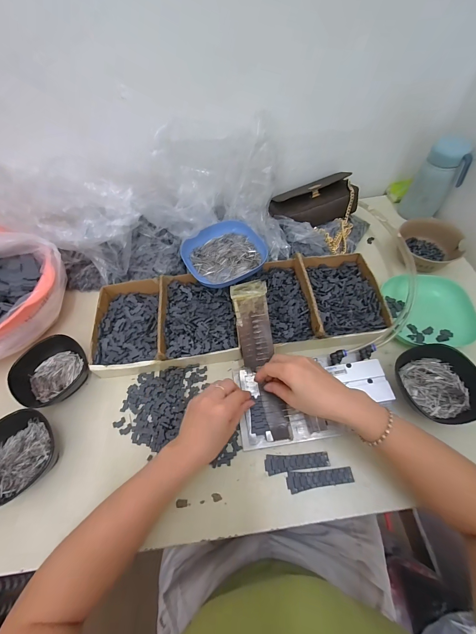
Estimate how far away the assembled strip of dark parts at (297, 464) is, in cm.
37.0
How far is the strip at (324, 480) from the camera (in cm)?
35.5
